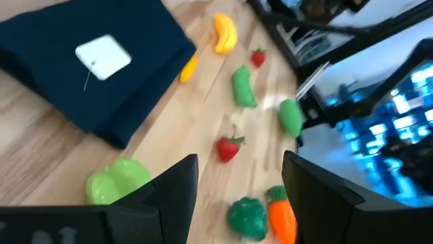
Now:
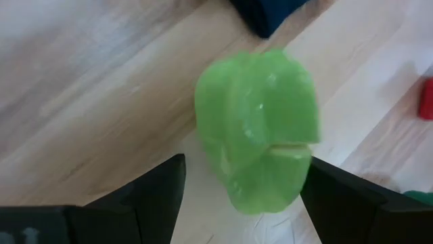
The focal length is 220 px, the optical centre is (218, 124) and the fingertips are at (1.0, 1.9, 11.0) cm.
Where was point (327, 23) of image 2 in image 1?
[155, 131]
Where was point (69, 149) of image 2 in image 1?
out of view
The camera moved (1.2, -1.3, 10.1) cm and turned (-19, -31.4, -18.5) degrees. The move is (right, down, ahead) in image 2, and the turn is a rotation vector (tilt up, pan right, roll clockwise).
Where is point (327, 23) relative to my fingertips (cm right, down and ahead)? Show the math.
Match in image 1: (155, 131)
Lens distortion: small
Without the rotation = (155, 131) rotated by (19, 31.4, 18.5) degrees = (292, 54)
Shift in x = 292 - 327 = -35 px
Pixels from centre = 292 - 218 = 74 px
Depth = (focal length × move right - pixels from centre × move ahead) / shift = (220 × 1.2 - 74 × 10.1) / (-35) = (264 - 747.4) / (-35) = -483.4 / (-35) = 13.8 cm
Right of the camera = (x - centre x) × depth / focal length = (327 - 218) × 13.8 / 220 = 6.8 cm
Down from the camera = (y - centre y) × depth / focal length = (23 - 124) × 13.8 / 220 = -6.3 cm
Offset = (right, down, depth) - fingertips = (6.8, -6.3, 13.8) - (1.0, 1.9, 11.0) = (5.8, -8.2, 2.8) cm
If I closed now, would that point be between the fingertips? no
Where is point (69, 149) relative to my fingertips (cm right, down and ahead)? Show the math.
Match in image 1: out of view, so can't triangulate
Depth by eye ≈ 9.5 cm
Right of the camera = (x - centre x) × depth / focal length = (69 - 218) × 9.5 / 220 = -6.4 cm
Down from the camera = (y - centre y) × depth / focal length = (149 - 124) × 9.5 / 220 = 1.1 cm
Offset = (right, down, depth) - fingertips = (-6.4, 1.1, 9.5) - (1.0, 1.9, 11.0) = (-7.4, -0.8, -1.5) cm
If I closed now, would that point be between the fingertips? no
